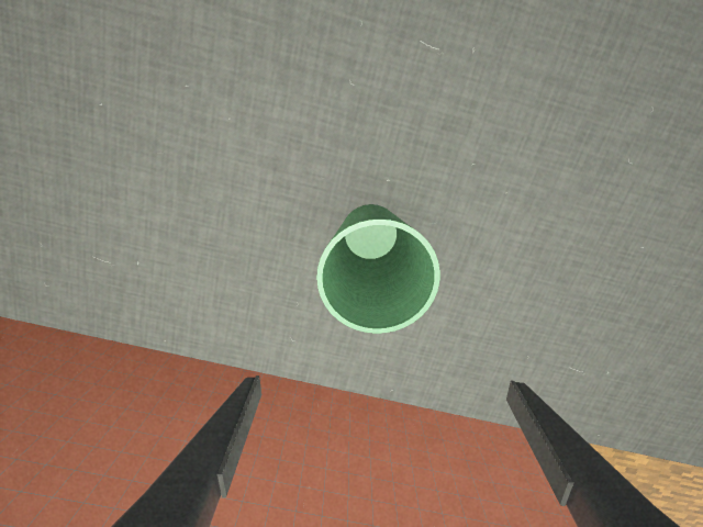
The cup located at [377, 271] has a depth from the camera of 27.8 cm.
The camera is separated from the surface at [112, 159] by 27.8 cm.
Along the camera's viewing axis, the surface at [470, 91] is 26.0 cm out.
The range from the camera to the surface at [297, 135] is 27.1 cm.
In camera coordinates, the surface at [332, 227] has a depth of 29.6 cm.
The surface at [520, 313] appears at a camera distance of 32.1 cm.
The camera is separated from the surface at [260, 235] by 29.8 cm.
